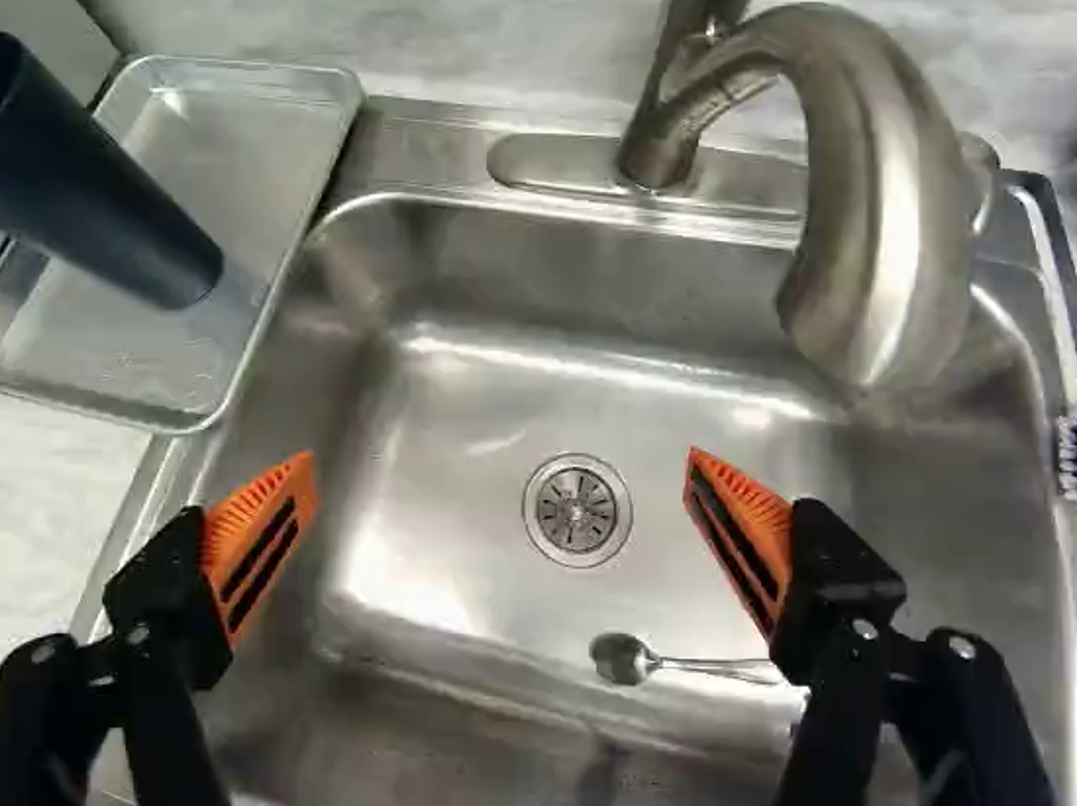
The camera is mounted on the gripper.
If the camera fired its flash, would the dark cup located at (x=65, y=177) catch more of that light than the spoon located at (x=620, y=657)? Return JSON.
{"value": "yes"}
Compared with the spot now at the image centre, does the faucet located at (x=881, y=220) slip out of the picture later or earlier when the camera turns left? Return JSON.
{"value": "earlier"}
Moving the dark cup located at (x=65, y=177) away from the photo's centre by pulling: which side is the puller on, right or left? Return JSON.
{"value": "left"}
